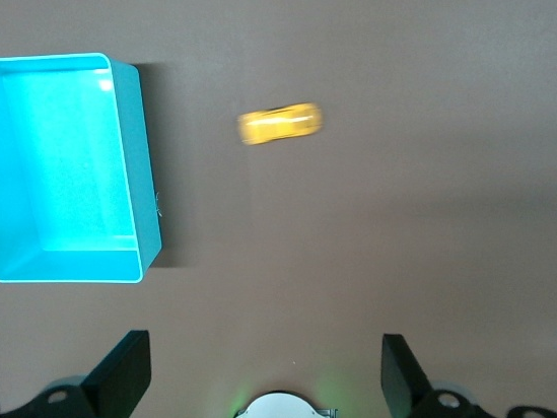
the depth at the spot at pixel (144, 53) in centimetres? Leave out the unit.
59.5
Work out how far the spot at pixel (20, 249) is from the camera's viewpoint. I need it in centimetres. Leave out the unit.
66.6
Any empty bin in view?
Yes
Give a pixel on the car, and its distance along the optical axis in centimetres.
(280, 124), 60.4 cm
